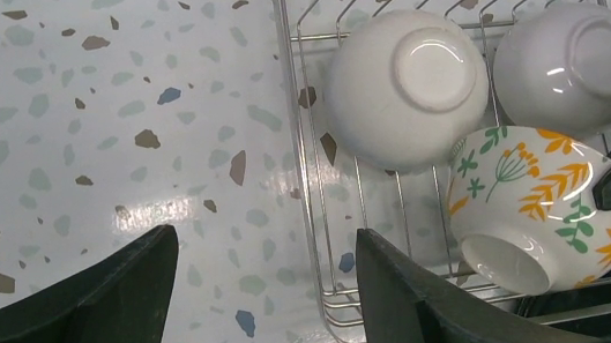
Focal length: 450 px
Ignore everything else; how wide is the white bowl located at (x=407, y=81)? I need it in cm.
Probably around 11.1 cm.

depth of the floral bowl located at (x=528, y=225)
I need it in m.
About 0.240 m from the camera.

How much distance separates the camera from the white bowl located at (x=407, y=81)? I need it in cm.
The camera is 28.0 cm from the white bowl located at (x=407, y=81).

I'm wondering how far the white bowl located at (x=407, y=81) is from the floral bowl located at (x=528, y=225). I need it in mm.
It's about 109 mm.

